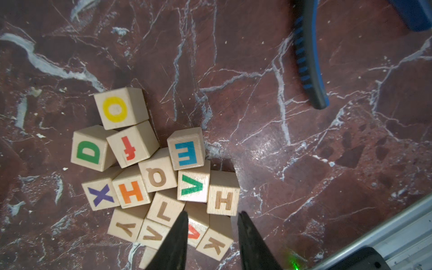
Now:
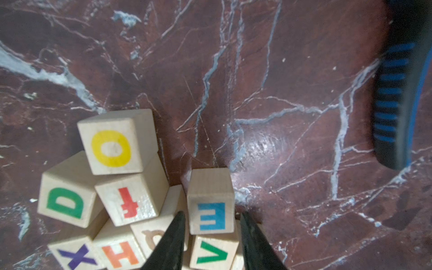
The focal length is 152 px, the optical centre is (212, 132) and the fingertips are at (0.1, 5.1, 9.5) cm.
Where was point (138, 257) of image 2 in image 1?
[143, 194]
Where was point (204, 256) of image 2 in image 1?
[186, 188]
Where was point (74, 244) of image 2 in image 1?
[100, 184]
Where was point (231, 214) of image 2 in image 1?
[199, 150]
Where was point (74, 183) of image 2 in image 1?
[93, 137]
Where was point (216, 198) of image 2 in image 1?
[187, 138]
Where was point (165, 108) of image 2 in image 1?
[151, 87]
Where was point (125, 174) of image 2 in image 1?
[125, 127]
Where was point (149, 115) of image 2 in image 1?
[139, 91]
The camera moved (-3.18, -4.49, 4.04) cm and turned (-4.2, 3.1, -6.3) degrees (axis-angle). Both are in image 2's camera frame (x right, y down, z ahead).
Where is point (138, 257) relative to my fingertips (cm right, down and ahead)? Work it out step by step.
In image 1: (143, 194)
Lens distortion: small
With the camera's turn undone = (143, 194) rotated by (4.2, -3.1, 6.3) degrees = (129, 175)
Parallax in y = 175 - 257 = -82 px
Pixels from centre = 175 - 132 = 43 px
Depth = (focal length * move down - pixels from centre * move ahead) / parallax = (152 * (-4.49) - 43 * 4.04) / (-82) = (-682.48 - 173.72) / (-82) = -856.2 / (-82) = 10.4 cm
Right of the camera ~ -5.1 cm
Down from the camera ~ 8.0 cm
From the fingertips = (right, down, depth) - fingertips = (-5.1, 8.0, 10.4) - (0.1, 5.1, 9.5) = (-5.2, 2.9, 0.9) cm
Between the fingers? no
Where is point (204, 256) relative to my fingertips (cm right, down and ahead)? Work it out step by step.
In image 1: (186, 188)
Lens distortion: small
With the camera's turn undone = (186, 188) rotated by (4.2, -3.1, 6.3) degrees = (173, 173)
Parallax in y = 173 - 256 = -83 px
Pixels from centre = 173 - 132 = 41 px
Depth = (focal length * move down - pixels from centre * move ahead) / parallax = (152 * (-4.49) - 41 * 4.04) / (-83) = (-682.48 - 165.64) / (-83) = -848.12 / (-83) = 10.2 cm
Right of the camera ~ -0.5 cm
Down from the camera ~ 7.8 cm
From the fingertips = (right, down, depth) - fingertips = (-0.5, 7.8, 10.2) - (0.1, 5.1, 9.5) = (-0.6, 2.7, 0.7) cm
Between the fingers? no
